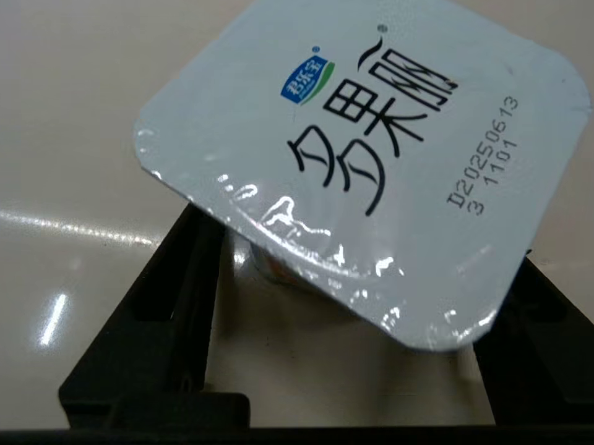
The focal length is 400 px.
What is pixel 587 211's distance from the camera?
11.3 cm

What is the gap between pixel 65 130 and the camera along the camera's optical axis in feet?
0.385

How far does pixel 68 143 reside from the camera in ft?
0.380

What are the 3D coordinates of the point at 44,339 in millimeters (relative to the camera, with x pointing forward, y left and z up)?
(99, 62, -29)

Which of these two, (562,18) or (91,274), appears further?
(562,18)

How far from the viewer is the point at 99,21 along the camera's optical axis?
0.130 m

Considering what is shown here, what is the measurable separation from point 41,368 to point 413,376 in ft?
0.296

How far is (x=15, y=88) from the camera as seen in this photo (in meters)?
0.121

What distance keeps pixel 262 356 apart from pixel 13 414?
0.192ft

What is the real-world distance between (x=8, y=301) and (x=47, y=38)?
0.270 ft

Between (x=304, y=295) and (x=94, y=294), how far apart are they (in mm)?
53

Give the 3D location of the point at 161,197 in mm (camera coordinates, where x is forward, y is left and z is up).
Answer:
(112, 37, 7)

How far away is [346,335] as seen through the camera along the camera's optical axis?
0.102 meters

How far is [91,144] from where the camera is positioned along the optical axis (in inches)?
4.56

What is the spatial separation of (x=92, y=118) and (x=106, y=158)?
0.014m

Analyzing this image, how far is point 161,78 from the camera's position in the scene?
12.4 centimetres

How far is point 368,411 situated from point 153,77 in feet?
0.366

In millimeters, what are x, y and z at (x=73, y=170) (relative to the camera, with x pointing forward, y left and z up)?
(113, 62, 15)

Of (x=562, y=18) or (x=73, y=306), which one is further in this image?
(x=562, y=18)

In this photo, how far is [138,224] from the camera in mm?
109
